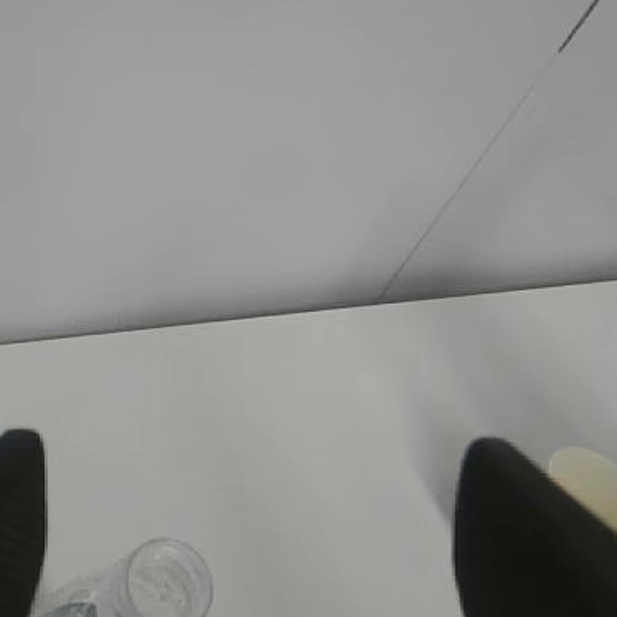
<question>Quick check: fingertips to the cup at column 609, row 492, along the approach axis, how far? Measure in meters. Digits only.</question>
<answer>0.312</answer>
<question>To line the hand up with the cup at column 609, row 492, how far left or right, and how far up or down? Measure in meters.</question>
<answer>0.216 to the right, then 0.240 down</answer>
